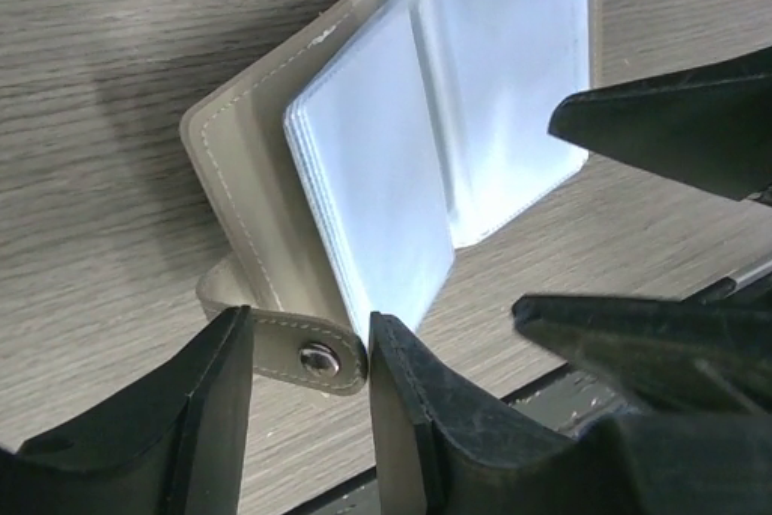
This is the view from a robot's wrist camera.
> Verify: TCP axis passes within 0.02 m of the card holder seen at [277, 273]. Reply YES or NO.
YES
